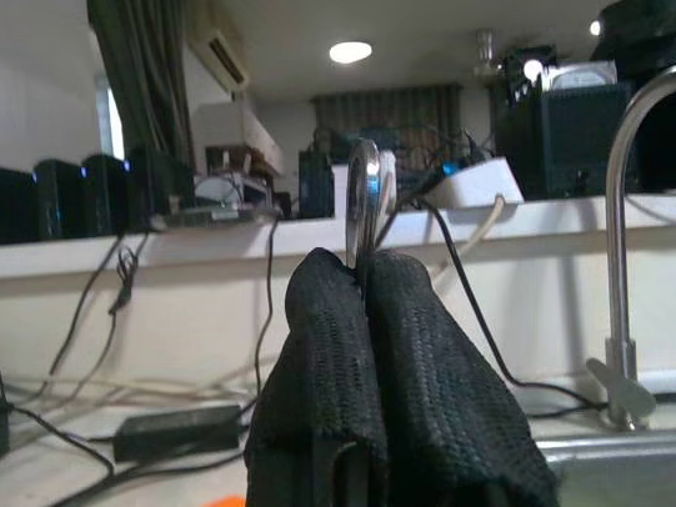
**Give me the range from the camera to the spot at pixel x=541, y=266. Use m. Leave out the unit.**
0.572

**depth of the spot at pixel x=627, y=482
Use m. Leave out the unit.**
0.475

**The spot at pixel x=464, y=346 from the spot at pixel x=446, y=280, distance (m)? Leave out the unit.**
0.517

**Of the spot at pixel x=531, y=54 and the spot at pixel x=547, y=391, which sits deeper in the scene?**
spot at pixel x=531, y=54

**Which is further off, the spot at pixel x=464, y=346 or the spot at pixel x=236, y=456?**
spot at pixel x=236, y=456

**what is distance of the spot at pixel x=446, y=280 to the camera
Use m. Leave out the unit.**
0.575

